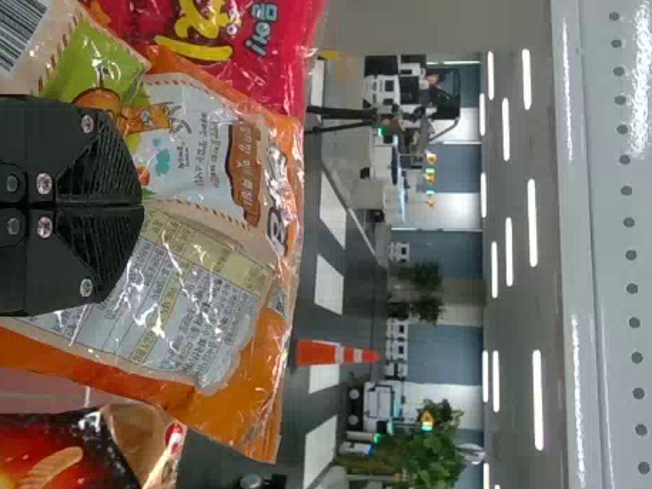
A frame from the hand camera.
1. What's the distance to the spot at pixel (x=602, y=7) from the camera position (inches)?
11.4 inches
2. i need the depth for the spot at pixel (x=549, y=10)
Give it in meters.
0.295 meters
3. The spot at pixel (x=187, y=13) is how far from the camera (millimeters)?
296 millimeters
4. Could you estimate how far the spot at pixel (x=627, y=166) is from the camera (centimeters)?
27.4 centimeters
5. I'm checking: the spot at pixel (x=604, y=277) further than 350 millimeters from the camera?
no
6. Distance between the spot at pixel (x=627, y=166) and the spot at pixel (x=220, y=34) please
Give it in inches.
8.8 inches
